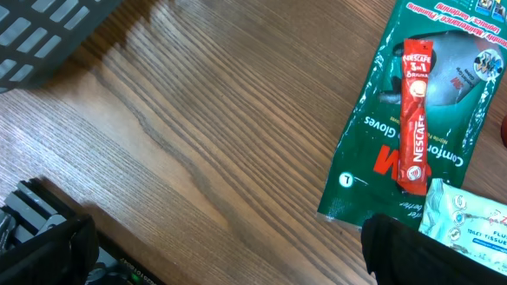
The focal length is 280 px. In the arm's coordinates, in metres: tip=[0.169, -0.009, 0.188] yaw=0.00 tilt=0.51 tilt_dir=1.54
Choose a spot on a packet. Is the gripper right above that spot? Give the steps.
Packet: at (452, 8)
Where the gripper would land: (230, 172)
Offset right in the picture ≈ 0.227 m
Offset up in the picture ≈ 0.170 m
Picture right, in the arm's axes = (cos(yaw), sin(yaw)) = (cos(0.00), sin(0.00)) = (1.000, 0.000)
Picture up, in the arm's axes = (-sin(yaw), cos(yaw)) = (0.000, 1.000)
Move = offset right × picture right + offset up × picture up = 0.227 × (1.000, 0.000) + 0.170 × (0.000, 1.000) = (0.227, 0.170) m
Target = tip + move = (0.169, -0.009) + (0.227, 0.170) = (0.396, 0.161) m
Distance to move = √(0.227² + 0.170²) = 0.284 m
Lined up (within 0.02 m)? 0.284 ≥ 0.02, so no
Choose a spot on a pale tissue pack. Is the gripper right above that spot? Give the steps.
Pale tissue pack: at (465, 220)
Where the gripper would land: (230, 172)
Offset right in the picture ≈ 0.224 m
Offset up in the picture ≈ -0.042 m
Picture right, in the arm's axes = (cos(yaw), sin(yaw)) = (cos(0.00), sin(0.00)) = (1.000, 0.000)
Picture up, in the arm's axes = (-sin(yaw), cos(yaw)) = (0.000, 1.000)
Move = offset right × picture right + offset up × picture up = 0.224 × (1.000, 0.000) + (-0.042) × (0.000, 1.000) = (0.224, -0.042) m
Target = tip + move = (0.169, -0.009) + (0.224, -0.042) = (0.393, -0.051) m
Distance to move = √(0.224² + (-0.042)²) = 0.228 m
Lined up (within 0.02 m)? 0.228 ≥ 0.02, so no
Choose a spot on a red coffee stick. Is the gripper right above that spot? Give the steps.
Red coffee stick: at (418, 49)
Where the gripper would land: (230, 172)
Offset right in the picture ≈ 0.189 m
Offset up in the picture ≈ 0.127 m
Picture right, in the arm's axes = (cos(yaw), sin(yaw)) = (cos(0.00), sin(0.00)) = (1.000, 0.000)
Picture up, in the arm's axes = (-sin(yaw), cos(yaw)) = (0.000, 1.000)
Move = offset right × picture right + offset up × picture up = 0.189 × (1.000, 0.000) + 0.127 × (0.000, 1.000) = (0.189, 0.127) m
Target = tip + move = (0.169, -0.009) + (0.189, 0.127) = (0.358, 0.118) m
Distance to move = √(0.189² + 0.127²) = 0.228 m
Lined up (within 0.02 m)? 0.228 ≥ 0.02, so no
